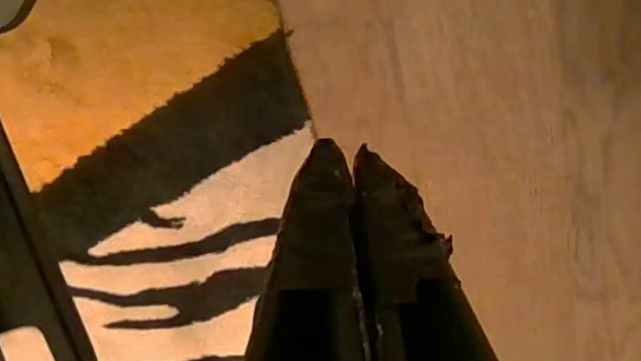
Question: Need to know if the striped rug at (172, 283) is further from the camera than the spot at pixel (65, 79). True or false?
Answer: True.

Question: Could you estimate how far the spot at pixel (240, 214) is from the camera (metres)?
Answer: 0.688 m.

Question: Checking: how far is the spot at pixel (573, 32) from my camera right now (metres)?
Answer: 0.558 m.

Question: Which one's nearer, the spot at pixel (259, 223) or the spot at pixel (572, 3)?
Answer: The spot at pixel (572, 3).

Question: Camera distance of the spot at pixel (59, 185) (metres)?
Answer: 0.706 m.

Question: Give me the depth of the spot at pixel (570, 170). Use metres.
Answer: 0.618 m.

